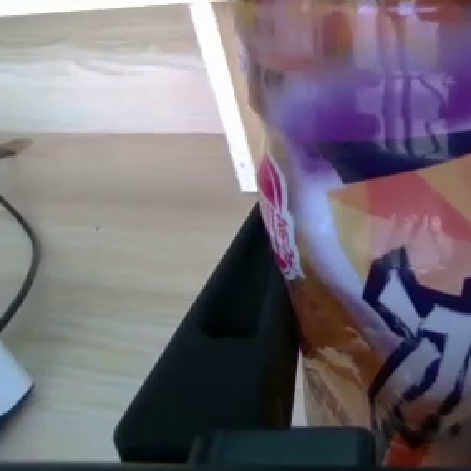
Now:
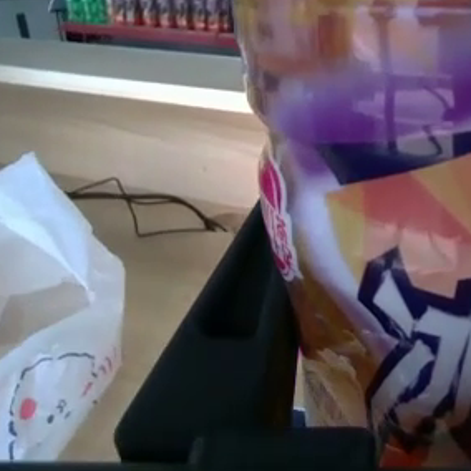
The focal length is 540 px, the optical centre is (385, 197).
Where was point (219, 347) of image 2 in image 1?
on the gripper
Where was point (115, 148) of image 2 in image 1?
out of view
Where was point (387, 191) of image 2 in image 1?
moved
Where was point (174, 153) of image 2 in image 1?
out of view
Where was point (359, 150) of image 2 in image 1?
on the gripper
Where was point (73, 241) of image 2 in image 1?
out of view
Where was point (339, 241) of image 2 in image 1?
moved
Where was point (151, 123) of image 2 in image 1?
out of view
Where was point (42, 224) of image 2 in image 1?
out of view
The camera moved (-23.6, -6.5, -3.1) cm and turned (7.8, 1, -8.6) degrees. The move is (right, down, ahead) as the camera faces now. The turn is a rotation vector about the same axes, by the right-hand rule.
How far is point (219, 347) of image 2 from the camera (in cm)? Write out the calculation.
In image 1: it moves with the camera, so can't triangulate
Depth by eye ≈ 7.8 cm
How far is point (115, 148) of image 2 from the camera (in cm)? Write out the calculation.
In image 1: out of view, so can't triangulate
Depth by eye ≈ 67.5 cm
